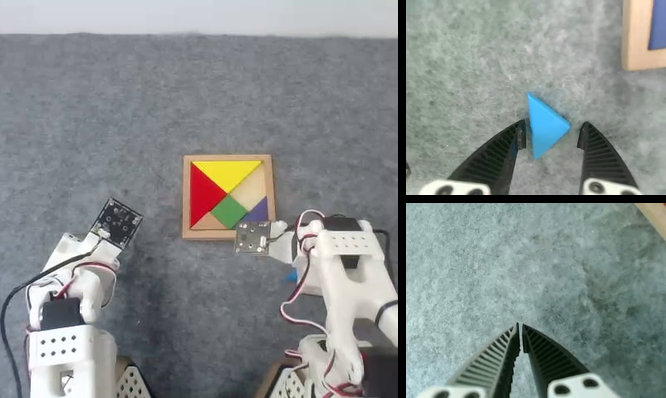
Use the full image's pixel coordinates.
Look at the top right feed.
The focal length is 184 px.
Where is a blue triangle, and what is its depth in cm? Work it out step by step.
Pixel: (546, 124)
Opposite edges: (529, 125), (568, 121)
Size in pixels = sqrt((568 - 529)^2 + (125 - 121)^2) = 39 px
True size ≈ 2.5 cm
Distance = focal length * true size / size in pixels = 184 * 2.5 / 39 = 11.8 cm
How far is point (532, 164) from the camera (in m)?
0.144
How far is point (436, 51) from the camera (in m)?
0.102
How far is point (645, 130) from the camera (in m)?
0.134
